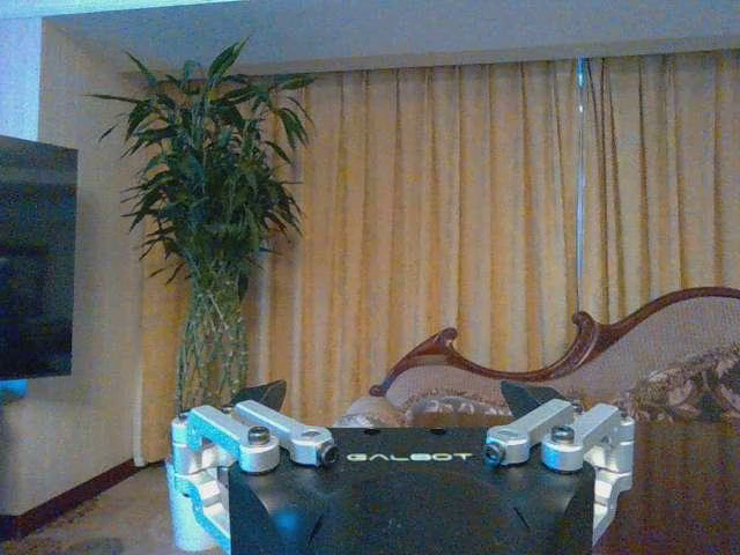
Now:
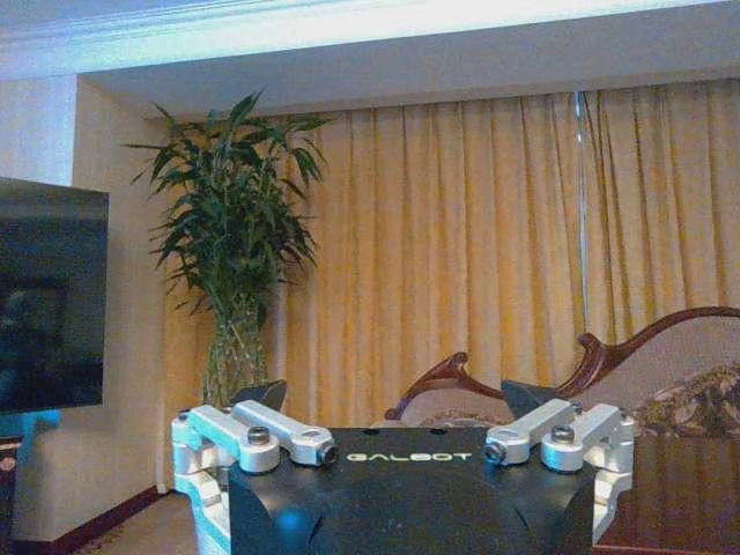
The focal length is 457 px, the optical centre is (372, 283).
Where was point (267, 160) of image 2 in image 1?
[250, 120]
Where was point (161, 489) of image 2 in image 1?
[138, 462]
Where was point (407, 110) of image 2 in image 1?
[401, 73]
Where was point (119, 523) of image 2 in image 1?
[92, 496]
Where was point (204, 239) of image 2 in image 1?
[180, 203]
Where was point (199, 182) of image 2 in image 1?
[176, 141]
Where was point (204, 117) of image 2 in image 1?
[180, 69]
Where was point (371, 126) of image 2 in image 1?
[363, 89]
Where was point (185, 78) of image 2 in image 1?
[162, 26]
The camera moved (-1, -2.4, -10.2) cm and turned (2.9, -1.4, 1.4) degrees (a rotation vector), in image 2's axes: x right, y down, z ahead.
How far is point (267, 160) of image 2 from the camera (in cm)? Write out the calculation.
Same point in image 1: (250, 120)
Lens distortion: small
With the camera's turn undone = (250, 120) rotated by (-2.9, 1.4, -1.4) degrees = (260, 149)
Shift in y = 149 - 160 = -11 px
Pixels from centre = 149 - 283 = -134 px
Depth = (focal length * move down - pixels from centre * move ahead) / shift = (457 * (-2.4) - (-134) * (-10.2)) / (-11) = (-1096.8 - 1366.8) / (-11) = -2463.6 / (-11) = 224.0 cm
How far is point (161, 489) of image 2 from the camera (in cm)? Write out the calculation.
Same point in image 1: (138, 462)
Lens distortion: small
With the camera's turn undone = (138, 462) rotated by (-2.9, 1.4, -1.4) degrees = (152, 493)
Shift in x = 152 - 161 = -9 px, too small to triangulate
Estimated depth ≈ 273.1 cm
